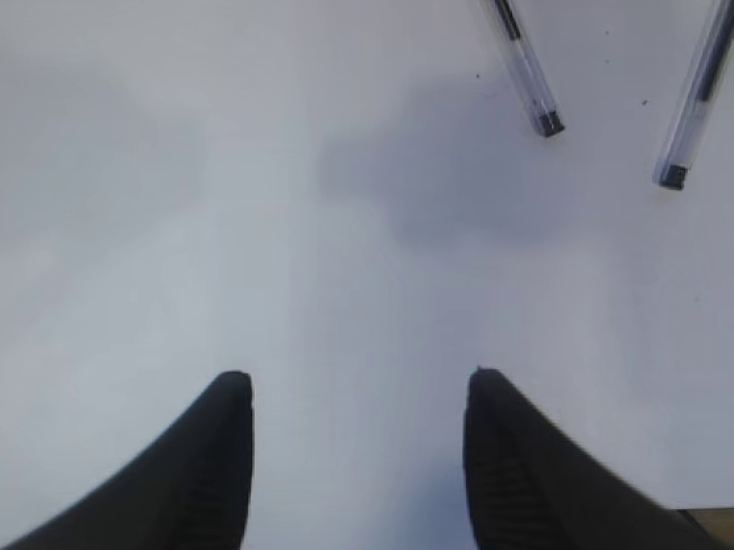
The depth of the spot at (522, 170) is 0.262 meters.
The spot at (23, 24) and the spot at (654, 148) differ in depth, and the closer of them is the spot at (23, 24).
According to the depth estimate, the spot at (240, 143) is 0.246 meters from the camera.
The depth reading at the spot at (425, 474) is 0.271 meters.
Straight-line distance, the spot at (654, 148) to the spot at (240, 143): 0.167 meters.
